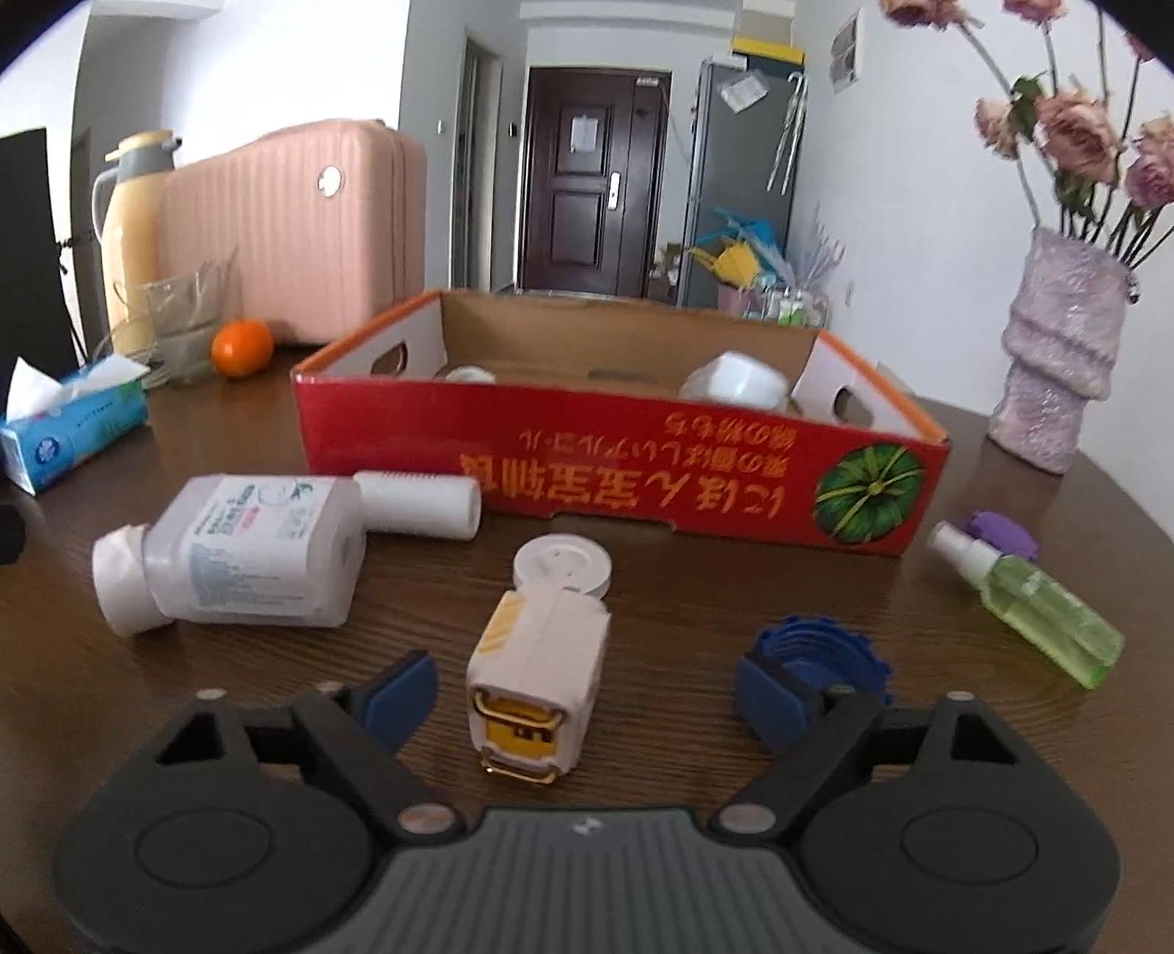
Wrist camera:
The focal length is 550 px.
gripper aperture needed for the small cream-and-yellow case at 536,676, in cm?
3.5

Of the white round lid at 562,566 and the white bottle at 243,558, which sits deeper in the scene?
white round lid

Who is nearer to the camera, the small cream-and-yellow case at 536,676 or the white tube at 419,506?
small cream-and-yellow case

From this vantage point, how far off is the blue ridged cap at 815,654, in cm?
18.6

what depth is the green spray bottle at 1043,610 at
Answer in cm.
19.9

